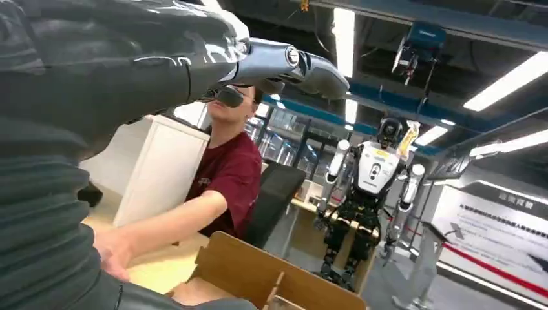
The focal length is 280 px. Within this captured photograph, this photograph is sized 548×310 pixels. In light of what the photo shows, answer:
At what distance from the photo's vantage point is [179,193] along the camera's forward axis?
2.146 feet

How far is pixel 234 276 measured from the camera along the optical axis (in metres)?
0.308
